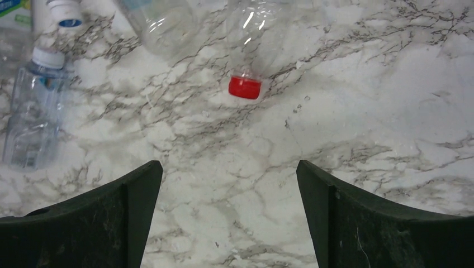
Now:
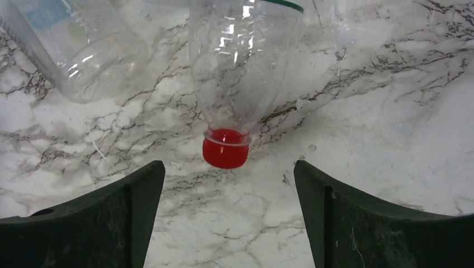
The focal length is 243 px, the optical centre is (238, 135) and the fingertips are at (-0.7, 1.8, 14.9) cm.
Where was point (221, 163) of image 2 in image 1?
[240, 93]
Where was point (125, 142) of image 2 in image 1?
[170, 95]
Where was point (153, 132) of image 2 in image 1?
[192, 87]
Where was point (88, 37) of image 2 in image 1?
[167, 4]
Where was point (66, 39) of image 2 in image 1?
[154, 5]
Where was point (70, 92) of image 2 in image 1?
[150, 39]
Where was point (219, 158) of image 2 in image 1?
[240, 89]
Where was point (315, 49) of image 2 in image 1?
[310, 25]
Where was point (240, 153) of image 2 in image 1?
[255, 87]
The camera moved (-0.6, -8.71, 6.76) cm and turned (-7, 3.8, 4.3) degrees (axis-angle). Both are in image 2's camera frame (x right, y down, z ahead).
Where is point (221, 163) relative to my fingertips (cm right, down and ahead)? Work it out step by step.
Same point in image 1: (240, 93)
Lens distortion: small
With the camera's turn undone = (240, 93) rotated by (7, -3.8, -4.3) degrees = (219, 62)
Disparity in y = 62 - 163 = -101 px
Pixels from centre = 62 - 135 = -73 px
Depth = (focal length * move down - pixels from centre * move ahead) / disparity = (243 * (-8.71) - (-73) * 6.76) / (-101) = (-2116.53 - (-493.48)) / (-101) = -1623.05 / (-101) = 16.1 cm
Right of the camera = (x - centre x) * depth / focal length = (221 - 238) * 16.1 / 243 = -1.1 cm
Down from the camera = (y - centre y) * depth / focal length = (163 - 135) * 16.1 / 243 = 1.9 cm
Offset = (right, down, depth) - fingertips = (-1.1, 1.9, 16.1) - (-0.7, 1.8, 14.9) = (-0.4, 0.1, 1.2) cm
If I closed now, would that point be between the fingertips? maybe
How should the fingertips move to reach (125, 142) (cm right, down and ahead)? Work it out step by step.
Same point in image 1: (170, 95)
Lens distortion: small
With the camera's turn undone = (170, 95) rotated by (7, -3.8, -4.3) degrees = (146, 69)
Disparity in y = 69 - 142 = -73 px
Pixels from centre = 69 - 135 = -66 px
Depth = (focal length * move down - pixels from centre * move ahead) / disparity = (243 * (-8.71) - (-66) * 6.76) / (-73) = (-2116.53 - (-446.16)) / (-73) = -1670.37 / (-73) = 22.9 cm
Right of the camera ≈ -10.8 cm
Down from the camera ≈ 0.6 cm
Offset = (right, down, depth) - fingertips = (-10.8, 0.6, 22.9) - (-0.7, 1.8, 14.9) = (-10.1, -1.2, 8.0) cm
If I closed now, would that point be between the fingertips? no
